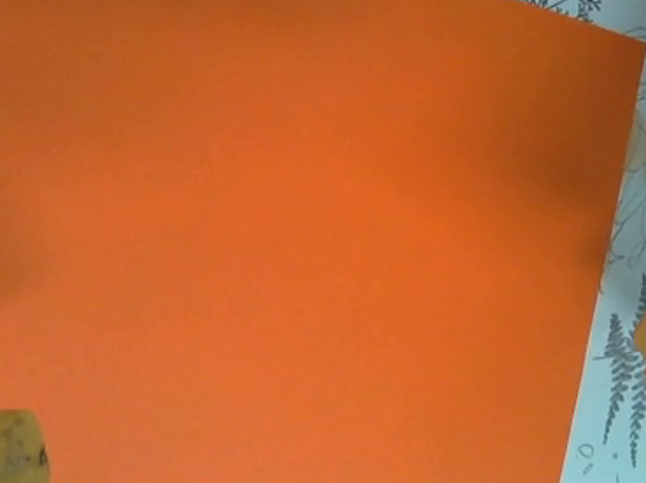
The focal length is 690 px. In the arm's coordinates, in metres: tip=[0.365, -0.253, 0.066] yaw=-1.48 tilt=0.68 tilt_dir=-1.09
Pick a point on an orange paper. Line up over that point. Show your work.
Orange paper: pixel (242, 196)
Going straight down, the gripper lands at: (192, 315)
Error right in the picture: about 0.012 m
Error up in the picture: about 0.023 m
Picture right, in the arm's axes = (cos(yaw), sin(yaw)) = (cos(-1.48), sin(-1.48)) = (0.091, -0.996)
Picture up, in the arm's axes = (-sin(yaw), cos(yaw)) = (0.996, 0.091)
Move = error right * picture right + error up * picture up = 0.012 * (0.091, -0.996) + 0.023 * (0.996, 0.091) = (0.024, -0.010) m
New position = tip + move = (0.365, -0.253) + (0.024, -0.010) = (0.389, -0.263) m
Distance to move = sqrt(0.024^2 + (-0.010)^2) = 0.026 m
Lined up before the move (within 0.02 m)? 0.026 >= 0.02, so no
